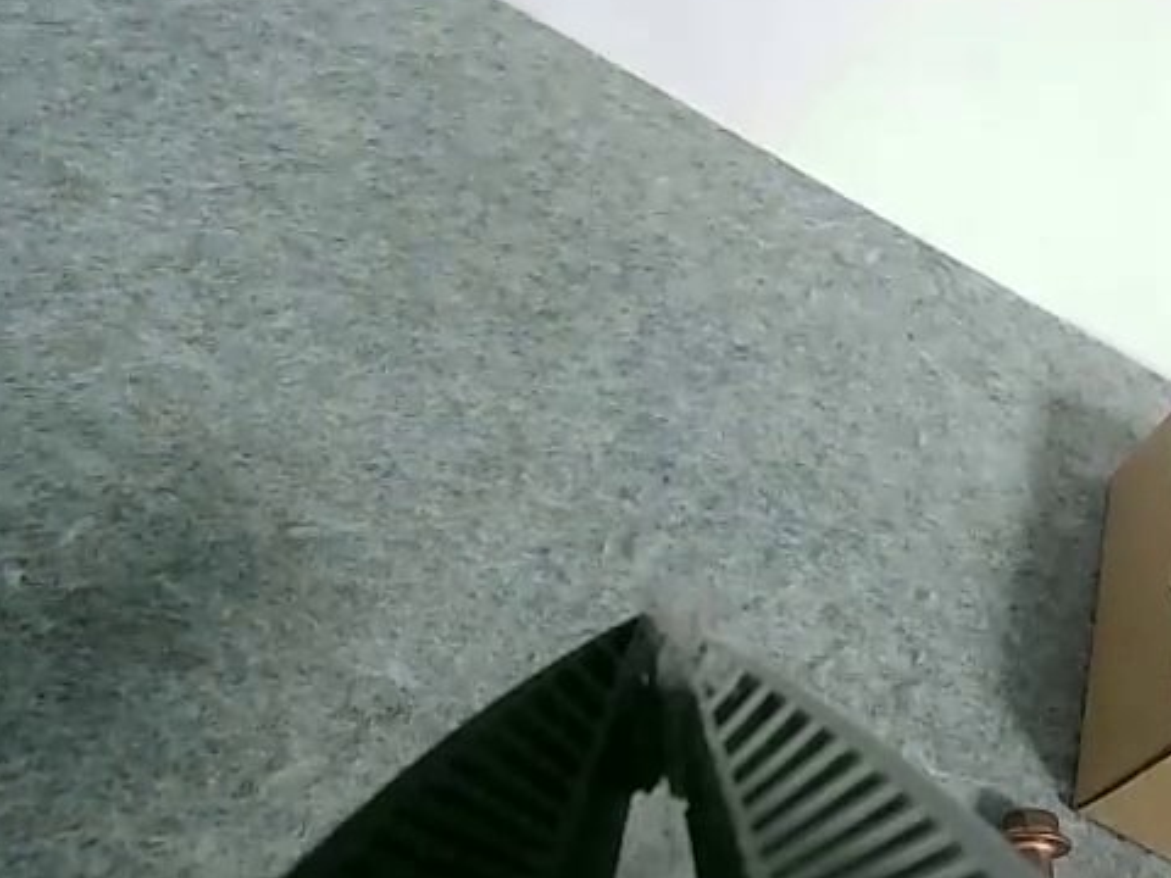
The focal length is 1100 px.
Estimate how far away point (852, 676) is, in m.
0.32
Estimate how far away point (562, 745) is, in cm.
10.7
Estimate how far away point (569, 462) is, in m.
0.33
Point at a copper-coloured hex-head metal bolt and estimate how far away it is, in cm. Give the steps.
Position in the image: (1033, 830)
Edge pixels: (1015, 811), (1061, 857)
Apparent size = √((1061 - 1015)² + (857 - 811)²) = 65 px
Physical size ≈ 1.7 cm
Depth = focal length · physical size / apparent size = 1100 · 1.7 / 65 = 28.8 cm
